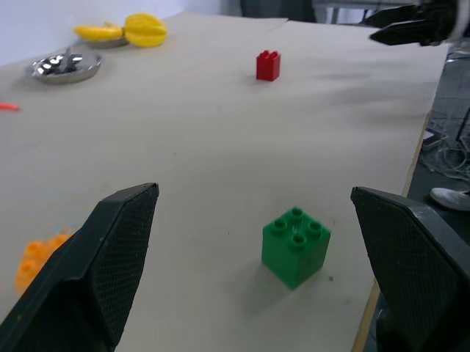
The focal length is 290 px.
[request] Starting a slow upward pan at the bottom of the picture, which would a viewer see before the other: the red cube at pixel (268, 61) or the green cube at pixel (296, 240)?
[reply] the green cube
[request] If the only one of the green cube at pixel (296, 240) and the red cube at pixel (268, 61) left unmoved is the one nearest the lens, is the green cube at pixel (296, 240) left unmoved?
[reply] yes
